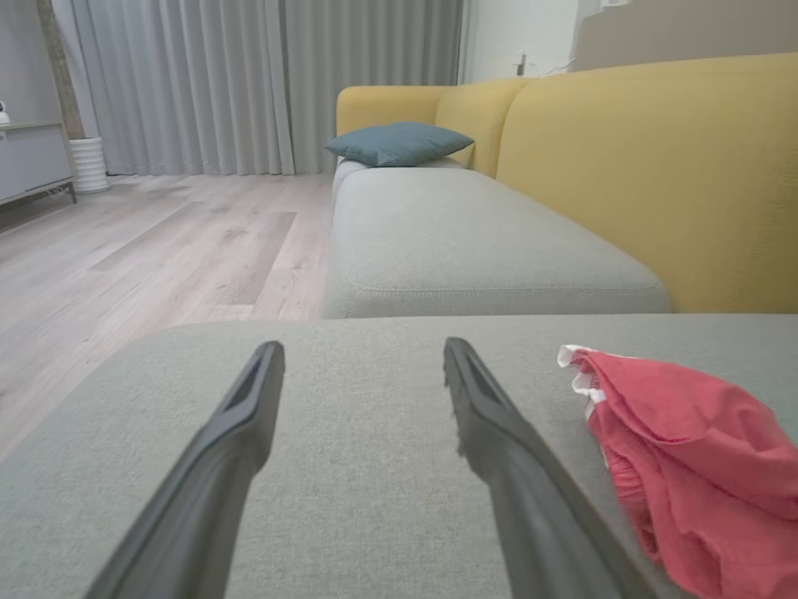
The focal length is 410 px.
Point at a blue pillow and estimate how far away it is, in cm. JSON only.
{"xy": [403, 144], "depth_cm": 161.1}
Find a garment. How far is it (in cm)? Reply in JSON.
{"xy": [743, 512], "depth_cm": 17.2}
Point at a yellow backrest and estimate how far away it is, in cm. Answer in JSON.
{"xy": [713, 159], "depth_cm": 60.8}
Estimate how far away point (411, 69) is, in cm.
329.7
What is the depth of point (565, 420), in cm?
29.2
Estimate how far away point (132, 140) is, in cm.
344.7
